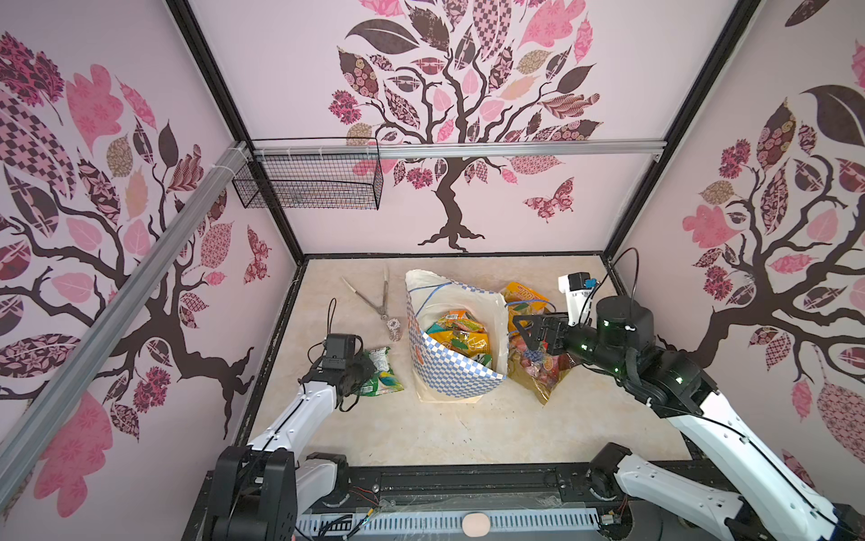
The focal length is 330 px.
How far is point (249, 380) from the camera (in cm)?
97.0
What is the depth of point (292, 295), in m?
1.197
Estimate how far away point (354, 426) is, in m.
0.859
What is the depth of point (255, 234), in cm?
100.4
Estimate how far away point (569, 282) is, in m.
0.575
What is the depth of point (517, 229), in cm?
121.0
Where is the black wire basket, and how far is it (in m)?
(300, 182), 1.241 m
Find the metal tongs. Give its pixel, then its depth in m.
(383, 314), 1.061 m
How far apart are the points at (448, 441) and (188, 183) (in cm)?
86.0
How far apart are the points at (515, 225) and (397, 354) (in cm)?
62.7
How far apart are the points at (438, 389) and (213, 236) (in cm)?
67.9
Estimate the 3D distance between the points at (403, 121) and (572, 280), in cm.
64.3
